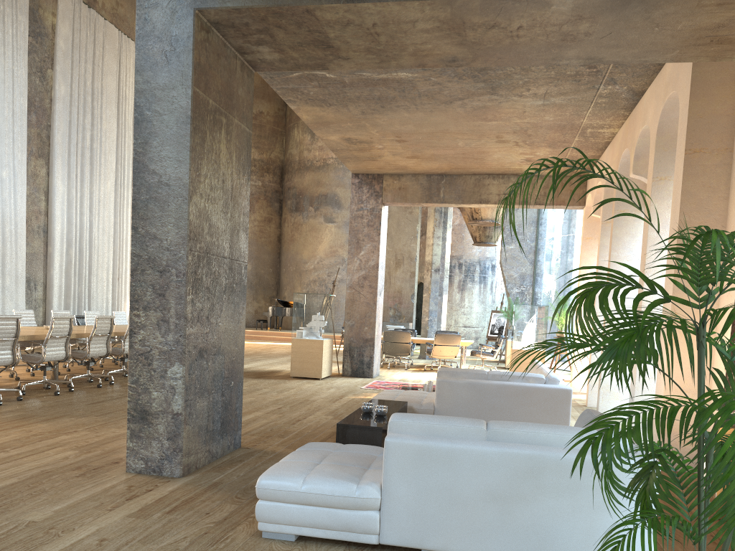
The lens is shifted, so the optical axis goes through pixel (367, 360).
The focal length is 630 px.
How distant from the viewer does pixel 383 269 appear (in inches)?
491

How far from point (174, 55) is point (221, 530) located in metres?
3.21

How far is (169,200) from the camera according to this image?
443cm

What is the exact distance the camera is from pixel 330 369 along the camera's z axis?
11.9 m

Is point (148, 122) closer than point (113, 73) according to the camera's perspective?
Yes

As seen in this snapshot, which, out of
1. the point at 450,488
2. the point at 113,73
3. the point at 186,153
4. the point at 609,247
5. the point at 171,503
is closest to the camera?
the point at 450,488

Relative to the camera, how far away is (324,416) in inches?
295

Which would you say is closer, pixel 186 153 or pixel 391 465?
pixel 391 465

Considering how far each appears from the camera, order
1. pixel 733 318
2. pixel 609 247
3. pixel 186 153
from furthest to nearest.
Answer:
pixel 609 247
pixel 186 153
pixel 733 318

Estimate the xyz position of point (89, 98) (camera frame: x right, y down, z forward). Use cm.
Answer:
(-718, -677, 1629)

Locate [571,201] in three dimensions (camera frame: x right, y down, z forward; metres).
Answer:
(3.62, -2.82, 11.20)

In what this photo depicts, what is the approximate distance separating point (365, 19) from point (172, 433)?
10.5 feet

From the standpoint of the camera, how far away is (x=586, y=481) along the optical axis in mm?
3095

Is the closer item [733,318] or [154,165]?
[733,318]

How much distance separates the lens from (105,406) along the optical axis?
7421mm

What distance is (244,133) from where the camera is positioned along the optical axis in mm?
5268

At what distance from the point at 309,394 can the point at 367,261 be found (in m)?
3.67

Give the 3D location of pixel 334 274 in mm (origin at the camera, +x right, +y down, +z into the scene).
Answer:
(-1368, -3539, 25848)

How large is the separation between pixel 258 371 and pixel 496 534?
9589 mm

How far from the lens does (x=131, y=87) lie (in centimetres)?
1817

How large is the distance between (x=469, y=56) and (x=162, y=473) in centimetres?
390

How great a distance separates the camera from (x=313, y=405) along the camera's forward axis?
8.29 metres

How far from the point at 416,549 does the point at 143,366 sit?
2408 millimetres
